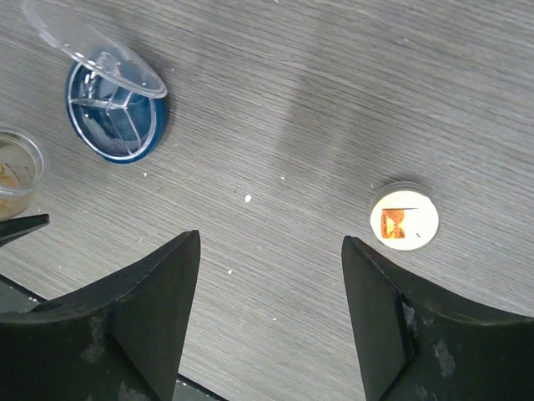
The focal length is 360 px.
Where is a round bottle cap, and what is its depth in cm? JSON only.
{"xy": [404, 212], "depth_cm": 20.5}
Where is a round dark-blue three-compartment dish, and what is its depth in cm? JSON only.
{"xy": [117, 129], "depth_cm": 24.9}
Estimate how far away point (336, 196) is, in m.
0.23
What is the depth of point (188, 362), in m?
0.32
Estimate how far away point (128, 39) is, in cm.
23.3
